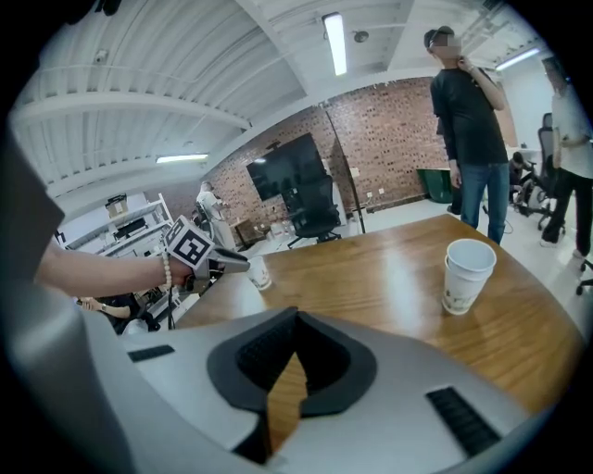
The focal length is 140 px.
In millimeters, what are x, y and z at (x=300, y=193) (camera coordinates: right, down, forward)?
(85, -627, 2034)

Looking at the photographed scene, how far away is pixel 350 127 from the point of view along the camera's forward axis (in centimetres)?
212.5

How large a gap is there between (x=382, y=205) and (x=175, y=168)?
192.73 inches

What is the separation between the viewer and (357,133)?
2.139 metres

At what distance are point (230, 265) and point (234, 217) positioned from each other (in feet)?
12.370

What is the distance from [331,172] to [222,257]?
9.039 ft

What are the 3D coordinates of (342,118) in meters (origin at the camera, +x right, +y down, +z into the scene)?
(0.884, -2.189, 2.095)

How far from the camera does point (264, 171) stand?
7.133ft

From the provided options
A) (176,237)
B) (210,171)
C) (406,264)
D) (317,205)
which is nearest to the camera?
(176,237)

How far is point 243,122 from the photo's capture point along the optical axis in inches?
95.60

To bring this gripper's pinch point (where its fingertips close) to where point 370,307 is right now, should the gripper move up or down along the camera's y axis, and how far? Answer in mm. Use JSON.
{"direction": "down", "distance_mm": 85}

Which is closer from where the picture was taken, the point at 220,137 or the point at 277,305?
the point at 277,305

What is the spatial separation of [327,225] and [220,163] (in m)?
3.303

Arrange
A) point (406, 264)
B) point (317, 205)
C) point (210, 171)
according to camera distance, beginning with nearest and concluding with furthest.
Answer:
point (406, 264), point (317, 205), point (210, 171)

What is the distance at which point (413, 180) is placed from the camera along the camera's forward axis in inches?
83.67

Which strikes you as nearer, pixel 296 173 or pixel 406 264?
pixel 406 264

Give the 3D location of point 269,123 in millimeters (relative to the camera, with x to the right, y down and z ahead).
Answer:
(-545, -2364, 2486)

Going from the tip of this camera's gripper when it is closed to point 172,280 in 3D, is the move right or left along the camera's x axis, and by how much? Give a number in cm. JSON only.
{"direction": "left", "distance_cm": 24.1}

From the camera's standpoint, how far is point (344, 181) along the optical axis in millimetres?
2569

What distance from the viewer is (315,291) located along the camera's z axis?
0.331 metres

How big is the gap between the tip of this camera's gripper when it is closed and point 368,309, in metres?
0.209

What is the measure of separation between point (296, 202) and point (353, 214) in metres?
1.186

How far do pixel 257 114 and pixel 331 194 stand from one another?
2.611 m

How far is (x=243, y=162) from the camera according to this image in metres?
3.020

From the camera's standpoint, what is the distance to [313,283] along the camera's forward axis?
0.359 m

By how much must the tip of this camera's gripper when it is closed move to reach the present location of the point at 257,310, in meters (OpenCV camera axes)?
(-0.092, 0.146, 0.230)

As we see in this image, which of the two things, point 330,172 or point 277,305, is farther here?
point 330,172
